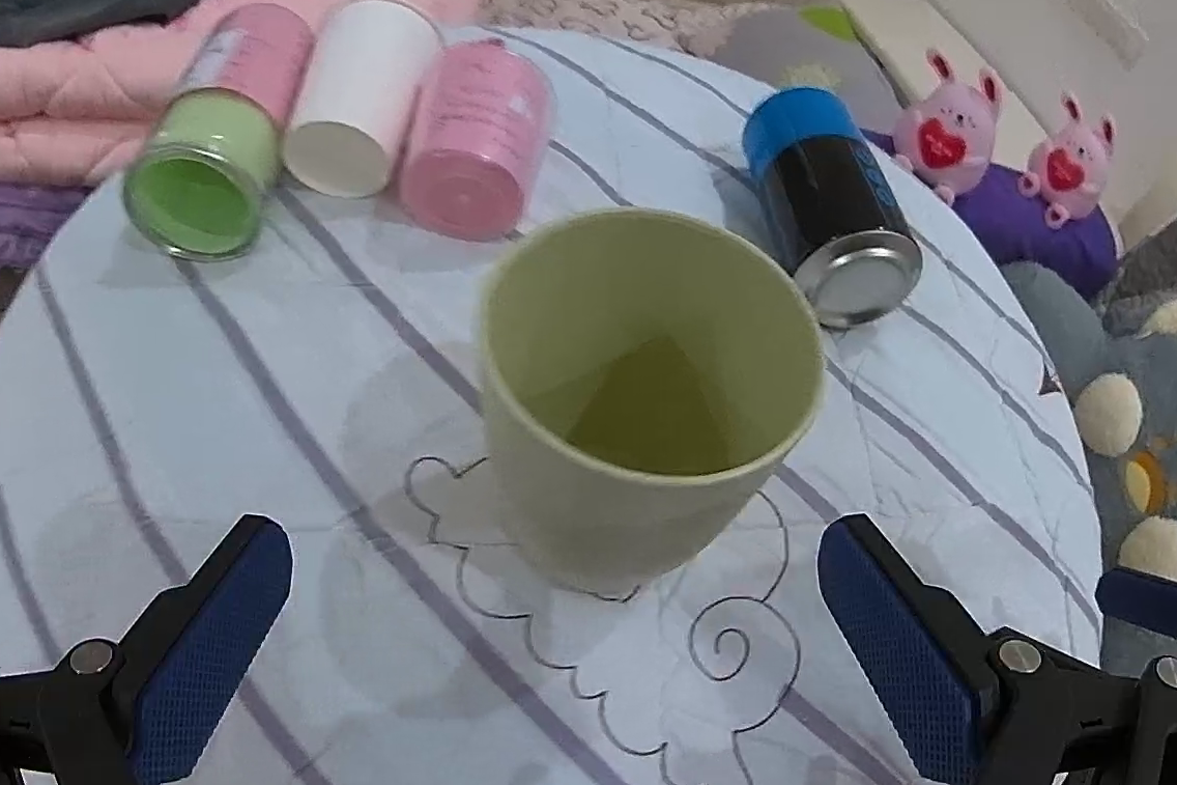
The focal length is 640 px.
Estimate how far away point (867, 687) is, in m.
0.180
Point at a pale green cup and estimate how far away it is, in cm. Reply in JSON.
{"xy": [654, 359], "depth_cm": 18.9}
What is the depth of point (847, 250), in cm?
24.1
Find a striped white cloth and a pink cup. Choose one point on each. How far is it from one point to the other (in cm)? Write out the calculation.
Striped white cloth: pixel (469, 780), depth ≈ 15.6 cm
Pink cup: pixel (475, 148), depth ≈ 24.7 cm
Gap in the image plane ≈ 20.6 cm
Depth gap = 24.7 - 15.6 = 9.1 cm
Straight-line distance = √(gap in the image plane² + depth gap²) = √(20.6² + 9.1²) = 22.5 cm
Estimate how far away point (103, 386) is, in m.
0.217
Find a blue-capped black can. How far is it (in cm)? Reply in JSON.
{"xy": [843, 242], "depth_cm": 23.9}
